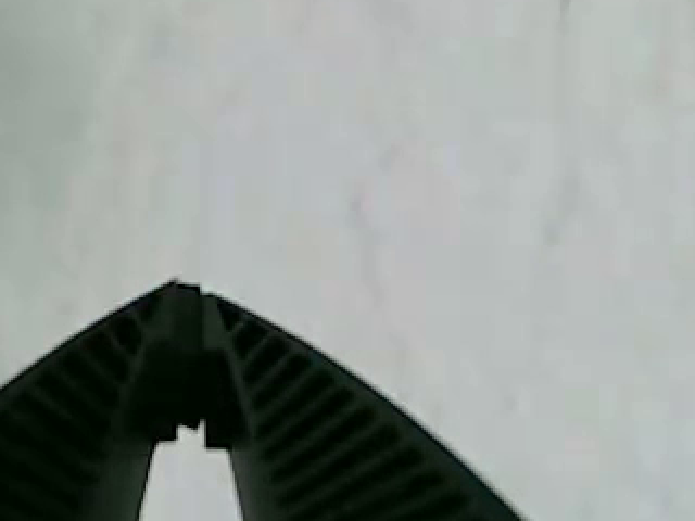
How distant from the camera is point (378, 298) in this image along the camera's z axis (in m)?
0.189

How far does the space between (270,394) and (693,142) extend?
0.362ft

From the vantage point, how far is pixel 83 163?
7.25 inches

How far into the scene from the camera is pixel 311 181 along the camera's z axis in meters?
0.186

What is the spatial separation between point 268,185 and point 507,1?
0.056 metres

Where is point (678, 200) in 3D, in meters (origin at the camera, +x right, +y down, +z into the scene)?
(0.061, -0.011, 0.188)

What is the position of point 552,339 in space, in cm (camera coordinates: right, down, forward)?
(3.8, 1.5, 19.0)

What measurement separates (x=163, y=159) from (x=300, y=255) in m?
0.032

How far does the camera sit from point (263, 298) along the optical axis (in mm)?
188

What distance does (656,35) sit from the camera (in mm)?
184

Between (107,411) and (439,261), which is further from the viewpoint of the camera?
(439,261)

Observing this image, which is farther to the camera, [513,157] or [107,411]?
[513,157]

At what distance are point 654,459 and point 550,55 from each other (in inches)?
3.06

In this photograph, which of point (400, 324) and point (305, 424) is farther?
point (400, 324)

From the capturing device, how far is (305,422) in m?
0.106

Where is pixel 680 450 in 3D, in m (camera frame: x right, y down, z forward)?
(0.061, 0.035, 0.194)

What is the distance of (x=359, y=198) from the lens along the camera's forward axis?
7.33 inches

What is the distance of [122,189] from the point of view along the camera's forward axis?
0.607 ft

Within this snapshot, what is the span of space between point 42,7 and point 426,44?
0.241 ft

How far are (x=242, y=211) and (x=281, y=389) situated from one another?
80mm

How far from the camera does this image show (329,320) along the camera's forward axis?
0.621ft
